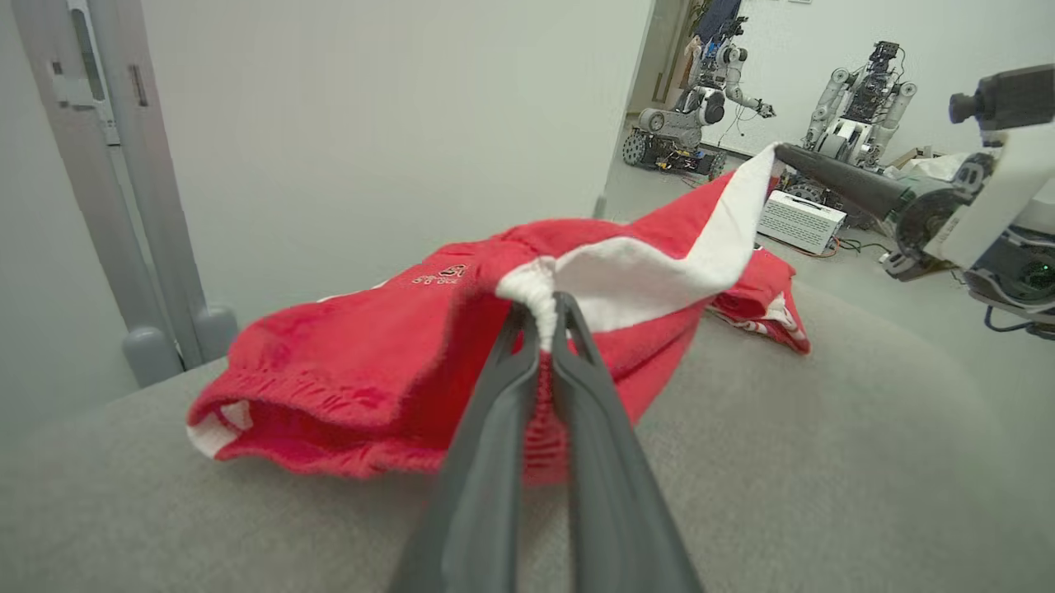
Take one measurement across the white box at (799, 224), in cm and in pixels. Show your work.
True size ≈ 19.8 cm
Endpoints: (793, 244), (808, 200)
Apparent size = √((808 − 793)² + (244 − 200)²) = 46 px
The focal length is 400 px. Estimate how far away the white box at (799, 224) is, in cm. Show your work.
Depth = focal length × true size ÷ apparent size = 400 × 19.8 ÷ 46 = 172.2 cm
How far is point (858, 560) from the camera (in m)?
0.186
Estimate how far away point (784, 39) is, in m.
2.621
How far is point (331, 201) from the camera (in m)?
0.540
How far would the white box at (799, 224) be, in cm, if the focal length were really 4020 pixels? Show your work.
Depth = focal length × true size ÷ apparent size = 4020 × 19.8 ÷ 46 = 1730.3 cm
